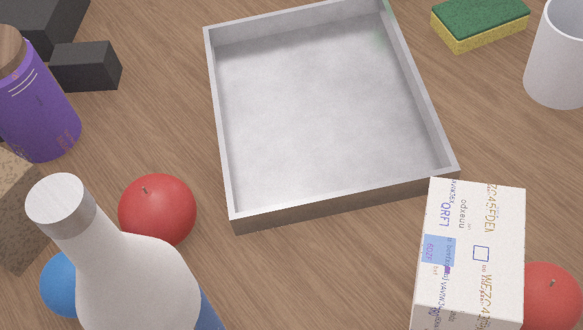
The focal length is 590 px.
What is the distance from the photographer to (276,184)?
0.639 m

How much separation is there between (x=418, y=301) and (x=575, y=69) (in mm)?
355

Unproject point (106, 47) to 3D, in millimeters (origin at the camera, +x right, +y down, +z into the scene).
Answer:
(-230, -146, 725)

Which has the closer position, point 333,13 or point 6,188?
point 6,188

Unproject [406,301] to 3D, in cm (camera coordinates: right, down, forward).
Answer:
(10.9, 12.9, 55.2)

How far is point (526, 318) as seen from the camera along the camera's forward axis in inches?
19.20

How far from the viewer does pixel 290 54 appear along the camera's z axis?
0.749m

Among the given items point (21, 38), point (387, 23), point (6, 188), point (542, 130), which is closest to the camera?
point (6, 188)

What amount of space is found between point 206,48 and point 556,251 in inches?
18.01

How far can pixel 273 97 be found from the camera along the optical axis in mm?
711

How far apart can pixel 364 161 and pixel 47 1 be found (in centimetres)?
47.7

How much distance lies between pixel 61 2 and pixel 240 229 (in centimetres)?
42.3

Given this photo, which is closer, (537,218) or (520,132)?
(537,218)

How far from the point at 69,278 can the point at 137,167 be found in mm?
178

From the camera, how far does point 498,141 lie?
64.2cm

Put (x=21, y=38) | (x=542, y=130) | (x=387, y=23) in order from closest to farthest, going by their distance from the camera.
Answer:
(x=21, y=38) → (x=542, y=130) → (x=387, y=23)

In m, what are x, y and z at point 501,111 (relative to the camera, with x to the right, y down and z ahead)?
(0.238, -0.060, 0.664)

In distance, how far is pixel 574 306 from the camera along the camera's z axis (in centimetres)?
48.0

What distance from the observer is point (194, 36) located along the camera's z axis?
79.4 cm

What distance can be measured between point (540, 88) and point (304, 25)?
0.303 m

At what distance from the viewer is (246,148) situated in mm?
672

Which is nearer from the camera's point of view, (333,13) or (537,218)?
(537,218)

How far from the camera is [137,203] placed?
56.3 centimetres
